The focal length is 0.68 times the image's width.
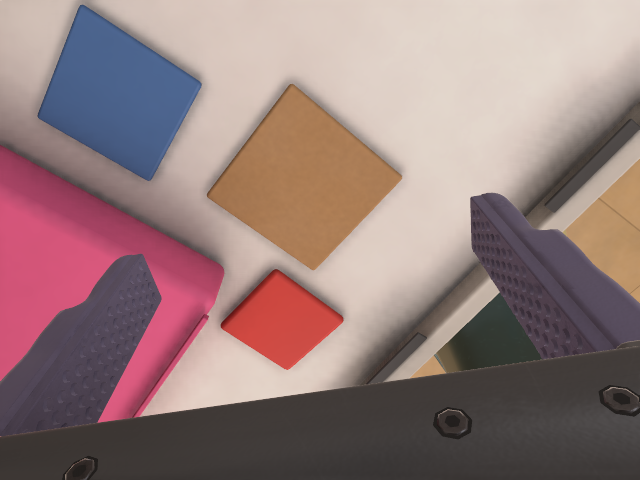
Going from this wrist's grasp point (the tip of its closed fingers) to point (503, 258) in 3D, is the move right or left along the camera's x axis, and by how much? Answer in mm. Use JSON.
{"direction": "right", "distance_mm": 54}

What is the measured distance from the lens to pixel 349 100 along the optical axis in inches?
11.38

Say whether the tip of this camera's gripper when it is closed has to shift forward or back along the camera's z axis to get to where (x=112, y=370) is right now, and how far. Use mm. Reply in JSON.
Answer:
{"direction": "back", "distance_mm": 29}

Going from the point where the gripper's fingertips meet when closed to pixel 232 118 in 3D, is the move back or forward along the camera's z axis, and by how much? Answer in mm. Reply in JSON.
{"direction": "forward", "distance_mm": 141}

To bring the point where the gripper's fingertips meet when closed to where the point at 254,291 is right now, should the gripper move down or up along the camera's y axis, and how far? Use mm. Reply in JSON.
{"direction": "down", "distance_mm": 37}

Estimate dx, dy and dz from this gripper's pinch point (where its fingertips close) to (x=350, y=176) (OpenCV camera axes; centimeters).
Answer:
(2.6, -4.8, 15.5)

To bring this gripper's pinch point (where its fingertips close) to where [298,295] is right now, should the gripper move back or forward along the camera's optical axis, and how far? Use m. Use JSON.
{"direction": "forward", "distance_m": 0.198}

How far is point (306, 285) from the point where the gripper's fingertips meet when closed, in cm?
20.6

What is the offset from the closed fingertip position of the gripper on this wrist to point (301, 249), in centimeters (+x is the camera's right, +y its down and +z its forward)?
(-1.0, 0.4, 18.2)

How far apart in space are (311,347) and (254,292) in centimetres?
7.1

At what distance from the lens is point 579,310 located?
89mm

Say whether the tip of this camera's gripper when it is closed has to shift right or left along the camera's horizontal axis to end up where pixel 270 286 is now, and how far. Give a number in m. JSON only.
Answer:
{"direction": "left", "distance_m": 0.034}

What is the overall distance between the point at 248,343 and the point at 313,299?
0.070 m

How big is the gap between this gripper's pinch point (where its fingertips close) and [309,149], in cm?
16.0

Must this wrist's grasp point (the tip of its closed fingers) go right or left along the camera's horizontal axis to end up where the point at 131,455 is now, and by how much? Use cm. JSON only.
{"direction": "left", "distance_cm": 2.2}

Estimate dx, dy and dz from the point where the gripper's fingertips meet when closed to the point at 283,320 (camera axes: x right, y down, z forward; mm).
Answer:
(-25, 62, 210)

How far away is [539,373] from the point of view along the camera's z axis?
61 millimetres

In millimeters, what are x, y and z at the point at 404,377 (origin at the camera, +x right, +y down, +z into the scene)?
(71, 116, 372)

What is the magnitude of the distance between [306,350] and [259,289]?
0.072 m

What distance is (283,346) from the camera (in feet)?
1.231
